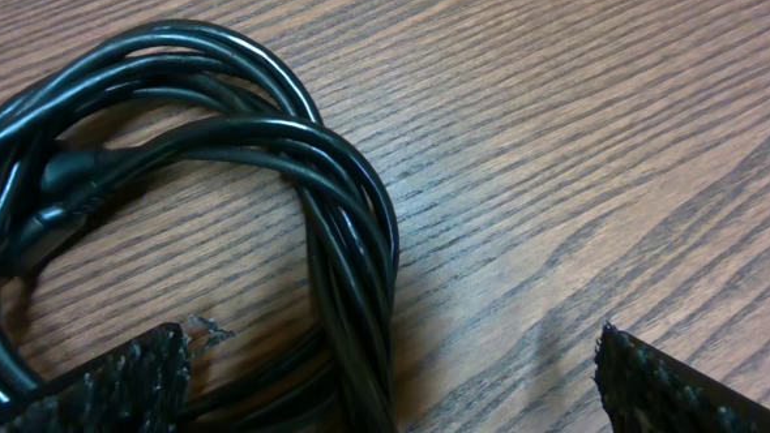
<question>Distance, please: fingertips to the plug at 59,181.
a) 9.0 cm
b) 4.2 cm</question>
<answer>a</answer>
